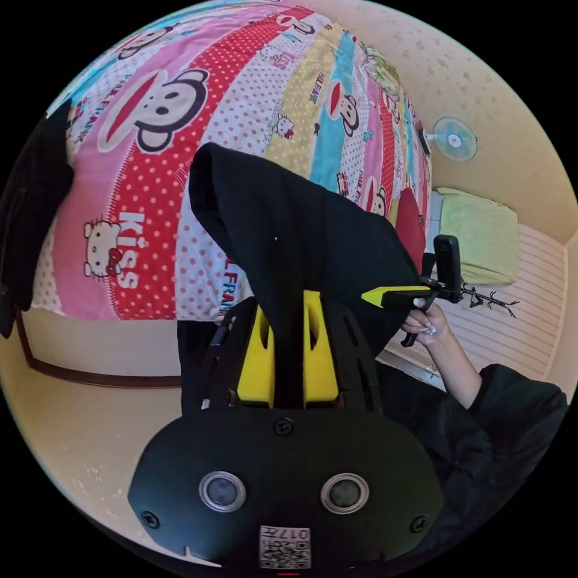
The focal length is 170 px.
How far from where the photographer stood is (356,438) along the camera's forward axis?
42 millimetres

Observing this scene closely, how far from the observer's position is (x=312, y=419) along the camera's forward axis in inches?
1.88

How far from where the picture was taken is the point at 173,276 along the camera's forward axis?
0.661 ft

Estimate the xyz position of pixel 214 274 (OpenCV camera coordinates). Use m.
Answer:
(-0.117, -0.031, 0.238)

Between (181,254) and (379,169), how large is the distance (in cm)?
62.5

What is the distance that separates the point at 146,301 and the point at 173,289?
0.156 feet

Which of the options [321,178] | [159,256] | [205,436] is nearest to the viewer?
[205,436]

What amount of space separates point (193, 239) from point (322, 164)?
308 millimetres

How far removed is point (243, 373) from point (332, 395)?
0.039 m

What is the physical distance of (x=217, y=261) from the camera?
235 millimetres

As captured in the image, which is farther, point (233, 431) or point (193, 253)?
point (193, 253)

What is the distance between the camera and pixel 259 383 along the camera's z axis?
0.212 feet

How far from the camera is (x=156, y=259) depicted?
180 millimetres

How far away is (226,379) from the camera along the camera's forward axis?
0.065 meters

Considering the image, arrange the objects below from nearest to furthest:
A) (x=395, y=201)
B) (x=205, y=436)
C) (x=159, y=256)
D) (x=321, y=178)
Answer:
(x=205, y=436), (x=159, y=256), (x=321, y=178), (x=395, y=201)

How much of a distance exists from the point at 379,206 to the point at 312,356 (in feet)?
1.928

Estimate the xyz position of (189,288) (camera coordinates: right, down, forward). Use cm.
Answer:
(-15.0, -0.9, 22.2)

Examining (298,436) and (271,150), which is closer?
(298,436)

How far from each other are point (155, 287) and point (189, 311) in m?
0.067

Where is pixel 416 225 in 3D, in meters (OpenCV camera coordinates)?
(0.501, -0.279, 0.536)

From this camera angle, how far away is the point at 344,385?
63mm

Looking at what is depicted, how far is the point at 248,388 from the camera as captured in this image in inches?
2.46
